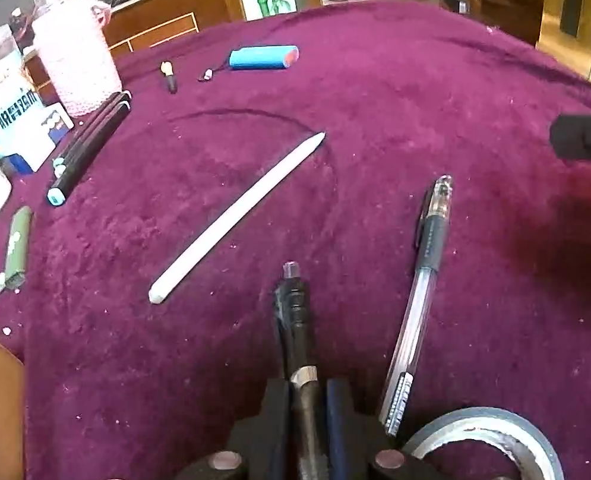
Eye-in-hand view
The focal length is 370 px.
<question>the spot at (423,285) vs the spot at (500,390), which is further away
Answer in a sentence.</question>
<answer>It's the spot at (423,285).</answer>
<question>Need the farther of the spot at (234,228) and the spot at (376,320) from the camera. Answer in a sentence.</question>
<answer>The spot at (234,228) is deeper.</answer>
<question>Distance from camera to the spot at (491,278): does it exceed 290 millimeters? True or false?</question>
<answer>False</answer>
